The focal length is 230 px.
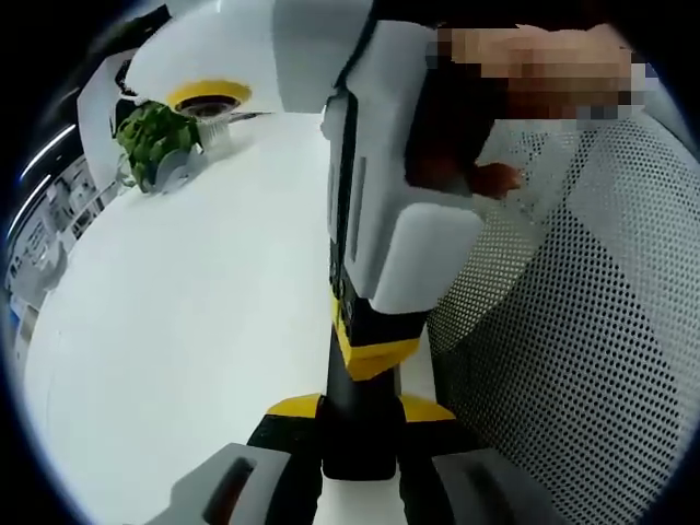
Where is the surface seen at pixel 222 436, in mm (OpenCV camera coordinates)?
(-90, 102, 102)

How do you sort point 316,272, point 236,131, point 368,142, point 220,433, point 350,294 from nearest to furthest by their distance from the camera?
point 368,142
point 350,294
point 220,433
point 316,272
point 236,131

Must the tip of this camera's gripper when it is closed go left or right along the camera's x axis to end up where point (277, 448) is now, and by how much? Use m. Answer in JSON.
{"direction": "left", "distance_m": 0.027}

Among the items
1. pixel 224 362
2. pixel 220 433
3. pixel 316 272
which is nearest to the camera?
pixel 220 433

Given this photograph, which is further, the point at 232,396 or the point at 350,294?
the point at 232,396

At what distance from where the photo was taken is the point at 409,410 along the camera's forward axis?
85 mm

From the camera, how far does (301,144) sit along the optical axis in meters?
0.454

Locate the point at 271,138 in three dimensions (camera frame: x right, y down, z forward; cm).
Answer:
(-25.7, -40.1, 53.5)

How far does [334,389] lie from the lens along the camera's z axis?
10.0cm

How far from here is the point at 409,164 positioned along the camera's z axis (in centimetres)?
4.0

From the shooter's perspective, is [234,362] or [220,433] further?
[234,362]

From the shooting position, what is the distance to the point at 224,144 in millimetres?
451

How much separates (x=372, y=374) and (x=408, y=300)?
5.5cm

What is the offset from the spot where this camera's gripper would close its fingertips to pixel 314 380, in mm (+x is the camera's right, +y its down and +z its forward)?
(-27, 13, 10)

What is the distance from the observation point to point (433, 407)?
0.085m

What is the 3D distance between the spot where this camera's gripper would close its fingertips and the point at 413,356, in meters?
0.041

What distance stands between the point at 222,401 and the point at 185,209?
1.092 ft

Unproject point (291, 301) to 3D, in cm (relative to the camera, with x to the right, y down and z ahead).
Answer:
(-5.5, 1.7, 17.4)

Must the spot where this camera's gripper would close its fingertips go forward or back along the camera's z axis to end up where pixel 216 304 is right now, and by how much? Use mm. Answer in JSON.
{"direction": "forward", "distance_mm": 47}

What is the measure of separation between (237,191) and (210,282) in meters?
0.193

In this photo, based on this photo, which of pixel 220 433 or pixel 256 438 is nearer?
pixel 256 438

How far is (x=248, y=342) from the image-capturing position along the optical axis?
0.150 metres

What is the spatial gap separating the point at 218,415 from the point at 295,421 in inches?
3.27

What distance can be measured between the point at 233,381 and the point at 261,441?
85mm

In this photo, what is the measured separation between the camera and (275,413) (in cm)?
8.2

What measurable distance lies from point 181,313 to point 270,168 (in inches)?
11.98

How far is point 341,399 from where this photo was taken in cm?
9.5
